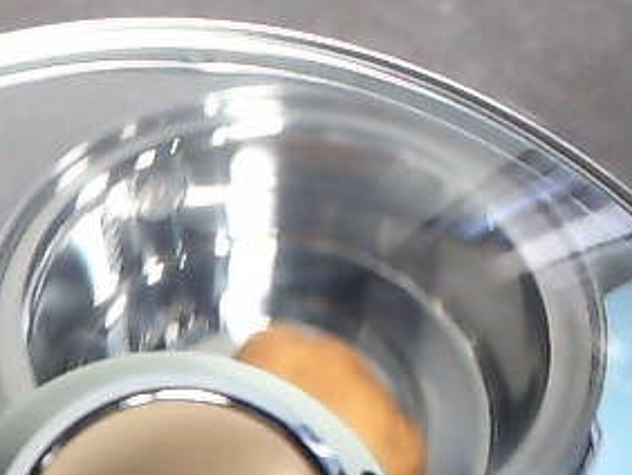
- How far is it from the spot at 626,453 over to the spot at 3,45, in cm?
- ~41.3 cm
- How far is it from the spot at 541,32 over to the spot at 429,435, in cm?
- ~38.9 cm
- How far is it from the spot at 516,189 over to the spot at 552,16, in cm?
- ~55.0 cm
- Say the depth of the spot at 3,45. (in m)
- Roughly 0.175 m.
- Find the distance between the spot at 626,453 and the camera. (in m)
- Somewhere near 0.508 m.
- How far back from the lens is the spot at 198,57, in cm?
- I'd estimate 18.6 cm.
